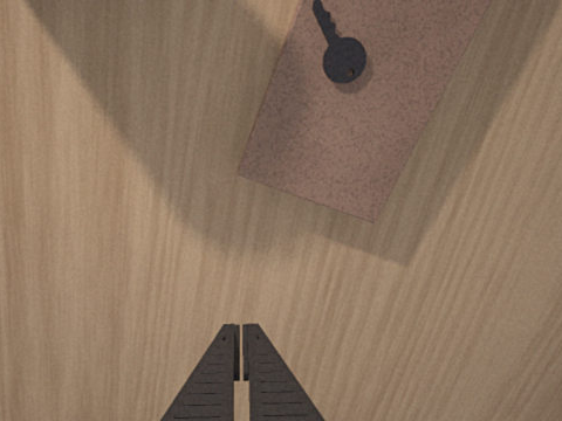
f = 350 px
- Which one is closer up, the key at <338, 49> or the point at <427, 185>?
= key at <338, 49>
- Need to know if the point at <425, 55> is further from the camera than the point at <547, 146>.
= no
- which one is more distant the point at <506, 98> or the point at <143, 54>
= point at <506, 98>
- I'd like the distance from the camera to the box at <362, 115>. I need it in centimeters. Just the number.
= 19.7
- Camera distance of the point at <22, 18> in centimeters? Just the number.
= 18.1
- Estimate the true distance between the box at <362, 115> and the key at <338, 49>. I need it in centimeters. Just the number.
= 3.7
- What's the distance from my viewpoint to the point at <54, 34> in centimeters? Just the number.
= 18.5
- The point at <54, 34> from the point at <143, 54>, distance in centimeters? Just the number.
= 5.0
